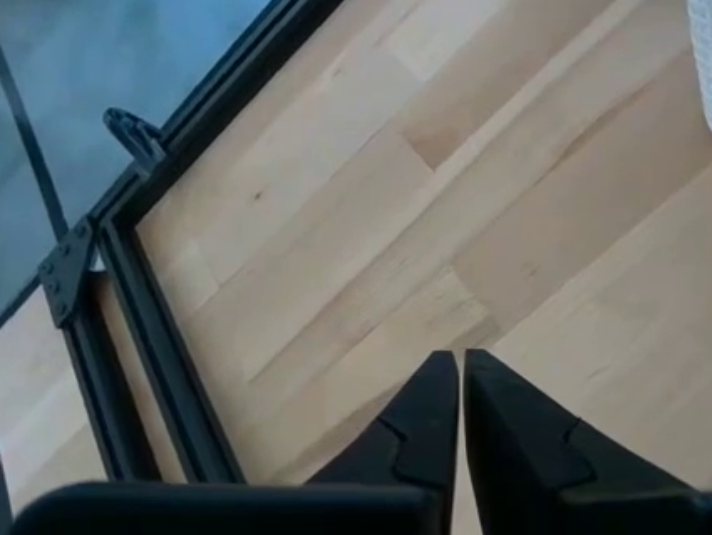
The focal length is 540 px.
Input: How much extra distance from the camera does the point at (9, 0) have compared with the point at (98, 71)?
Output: 60.4 cm
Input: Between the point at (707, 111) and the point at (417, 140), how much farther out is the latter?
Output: 9.0 cm
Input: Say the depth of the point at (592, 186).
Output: 24.7 cm
